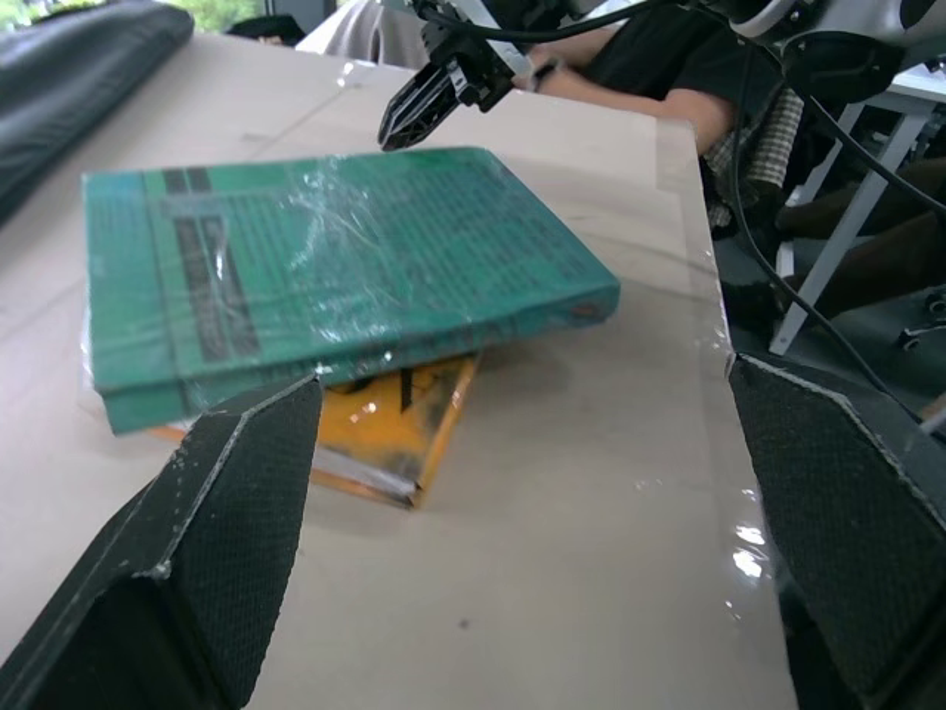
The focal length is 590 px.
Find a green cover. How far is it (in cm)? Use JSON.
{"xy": [241, 277], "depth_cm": 26.4}
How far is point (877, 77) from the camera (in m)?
0.292
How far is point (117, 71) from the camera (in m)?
0.472
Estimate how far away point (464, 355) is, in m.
0.282
